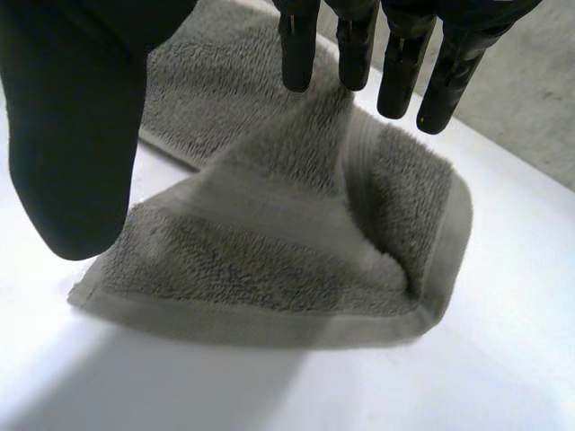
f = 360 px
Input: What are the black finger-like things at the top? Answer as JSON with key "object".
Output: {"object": "gripper fingers"}
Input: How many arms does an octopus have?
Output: Eight arms
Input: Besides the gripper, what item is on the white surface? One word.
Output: Towel
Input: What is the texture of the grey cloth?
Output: It has a nubby, looped terry texture with smoother flat bands.
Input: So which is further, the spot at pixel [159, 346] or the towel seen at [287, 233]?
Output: the towel seen at [287, 233]
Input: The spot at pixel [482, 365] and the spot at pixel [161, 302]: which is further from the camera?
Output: the spot at pixel [482, 365]
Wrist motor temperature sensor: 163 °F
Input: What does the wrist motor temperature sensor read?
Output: 163 °F
